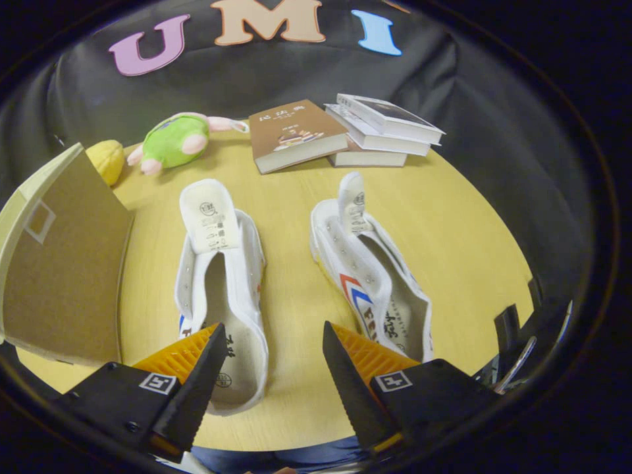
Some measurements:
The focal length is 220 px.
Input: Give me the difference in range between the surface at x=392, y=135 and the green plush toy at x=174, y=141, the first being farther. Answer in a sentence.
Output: My estimate is 8.3 cm.
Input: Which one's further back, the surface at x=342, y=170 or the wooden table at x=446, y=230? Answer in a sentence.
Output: The more distant is the surface at x=342, y=170.
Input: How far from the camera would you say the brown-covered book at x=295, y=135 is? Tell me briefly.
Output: About 34.7 cm.
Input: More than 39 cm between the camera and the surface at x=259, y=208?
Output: No.
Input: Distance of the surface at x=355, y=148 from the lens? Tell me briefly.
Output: Somewhere near 37.1 cm.
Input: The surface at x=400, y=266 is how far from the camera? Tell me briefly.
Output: Around 19.4 cm.
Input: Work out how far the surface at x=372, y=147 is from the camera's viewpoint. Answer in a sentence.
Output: Its depth is about 37.2 cm.
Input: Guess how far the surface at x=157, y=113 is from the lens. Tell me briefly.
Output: Roughly 48.3 cm.
